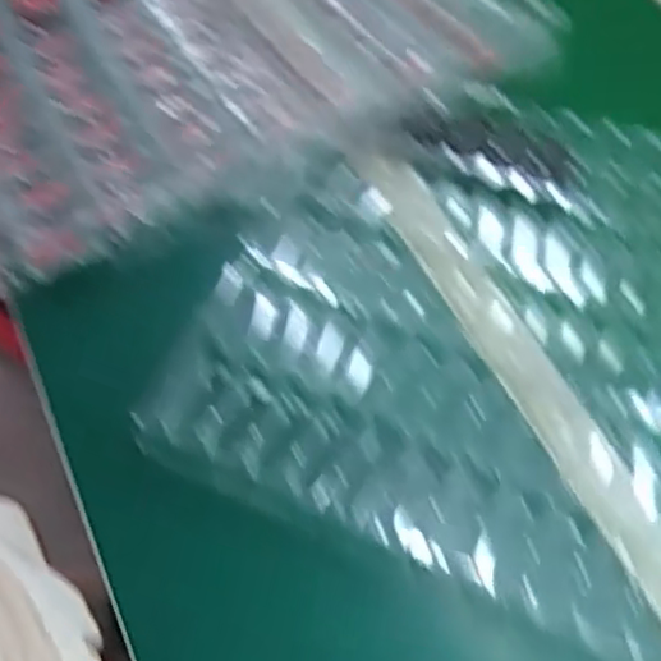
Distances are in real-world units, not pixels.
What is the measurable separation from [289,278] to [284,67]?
184mm

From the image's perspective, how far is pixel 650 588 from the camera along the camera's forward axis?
556 millimetres

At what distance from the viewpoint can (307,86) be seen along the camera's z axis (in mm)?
706

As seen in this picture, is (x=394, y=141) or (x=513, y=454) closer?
(x=513, y=454)

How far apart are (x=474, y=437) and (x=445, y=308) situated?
103 millimetres

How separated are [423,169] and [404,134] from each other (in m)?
0.035

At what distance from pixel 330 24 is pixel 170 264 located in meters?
0.272

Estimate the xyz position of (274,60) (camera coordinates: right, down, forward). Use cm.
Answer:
(-4.7, -22.4, 71.8)

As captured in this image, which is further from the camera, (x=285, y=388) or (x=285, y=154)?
(x=285, y=154)

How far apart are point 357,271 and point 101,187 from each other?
0.676ft

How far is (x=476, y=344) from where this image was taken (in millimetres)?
641

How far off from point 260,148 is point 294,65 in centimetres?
8.0

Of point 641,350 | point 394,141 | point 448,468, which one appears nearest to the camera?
point 448,468

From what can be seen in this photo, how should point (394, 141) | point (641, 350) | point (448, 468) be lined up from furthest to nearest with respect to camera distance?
point (394, 141) > point (641, 350) > point (448, 468)

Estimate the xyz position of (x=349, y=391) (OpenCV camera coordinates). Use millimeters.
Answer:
(13, 42, 602)

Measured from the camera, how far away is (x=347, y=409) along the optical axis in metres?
0.595

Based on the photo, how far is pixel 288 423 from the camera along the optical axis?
1.977ft

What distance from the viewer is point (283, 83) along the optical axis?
2.347ft

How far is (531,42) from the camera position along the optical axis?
2.426ft

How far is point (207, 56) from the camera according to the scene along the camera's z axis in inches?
29.70

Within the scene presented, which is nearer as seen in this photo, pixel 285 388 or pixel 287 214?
pixel 285 388

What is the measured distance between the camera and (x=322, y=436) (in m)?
0.592

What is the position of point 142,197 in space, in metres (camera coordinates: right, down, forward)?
(-0.140, -0.099, 0.637)
